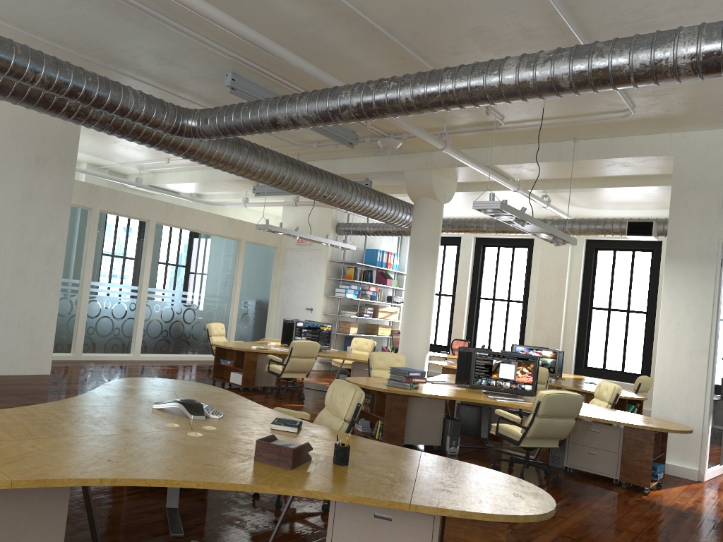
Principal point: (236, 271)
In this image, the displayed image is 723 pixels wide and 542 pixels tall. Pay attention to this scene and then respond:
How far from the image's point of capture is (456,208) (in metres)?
15.8

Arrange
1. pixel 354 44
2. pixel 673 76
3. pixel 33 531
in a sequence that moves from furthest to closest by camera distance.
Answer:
pixel 354 44 > pixel 673 76 > pixel 33 531

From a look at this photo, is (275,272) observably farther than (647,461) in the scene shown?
Yes

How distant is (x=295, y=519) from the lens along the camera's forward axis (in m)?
4.75

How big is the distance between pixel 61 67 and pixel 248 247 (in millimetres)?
10327

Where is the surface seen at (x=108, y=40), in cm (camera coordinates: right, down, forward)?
(-150, -271, 735)

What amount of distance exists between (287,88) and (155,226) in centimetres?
613

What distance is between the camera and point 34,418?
12.8ft

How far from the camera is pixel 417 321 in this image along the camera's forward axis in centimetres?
1082

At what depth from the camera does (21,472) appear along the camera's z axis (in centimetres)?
282

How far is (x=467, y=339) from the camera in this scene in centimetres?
1706

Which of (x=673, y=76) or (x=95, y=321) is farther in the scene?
(x=95, y=321)

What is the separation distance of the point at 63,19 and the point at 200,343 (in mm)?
9286

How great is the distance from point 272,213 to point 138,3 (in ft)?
47.9

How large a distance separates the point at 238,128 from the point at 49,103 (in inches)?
77.8

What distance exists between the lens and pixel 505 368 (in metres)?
8.03

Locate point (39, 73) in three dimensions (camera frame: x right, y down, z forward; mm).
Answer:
(-1822, -1829, 5804)

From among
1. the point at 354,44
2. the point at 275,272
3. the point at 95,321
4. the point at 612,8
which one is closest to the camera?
the point at 612,8

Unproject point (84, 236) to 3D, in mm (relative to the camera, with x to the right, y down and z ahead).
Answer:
(-3021, -680, 12440)

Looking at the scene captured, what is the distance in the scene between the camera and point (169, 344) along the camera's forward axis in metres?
14.2

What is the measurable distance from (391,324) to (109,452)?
1588 cm

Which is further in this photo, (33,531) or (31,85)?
(31,85)

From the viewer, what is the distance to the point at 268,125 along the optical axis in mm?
6430
